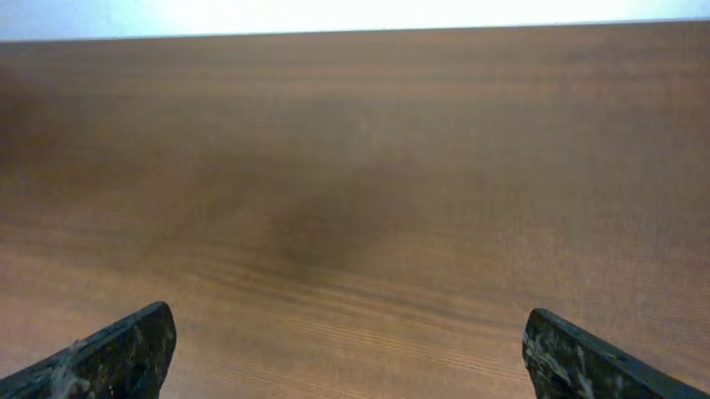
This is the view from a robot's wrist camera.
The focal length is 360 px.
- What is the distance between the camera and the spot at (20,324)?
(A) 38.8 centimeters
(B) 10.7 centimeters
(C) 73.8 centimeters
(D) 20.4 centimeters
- (A)
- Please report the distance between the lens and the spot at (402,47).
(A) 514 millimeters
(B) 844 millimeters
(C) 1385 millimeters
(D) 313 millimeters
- (A)
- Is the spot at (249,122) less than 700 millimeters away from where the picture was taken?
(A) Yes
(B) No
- (A)
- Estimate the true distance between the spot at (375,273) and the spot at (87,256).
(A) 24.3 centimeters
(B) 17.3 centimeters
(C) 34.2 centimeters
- (C)
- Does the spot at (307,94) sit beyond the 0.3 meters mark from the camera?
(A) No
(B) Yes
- (B)
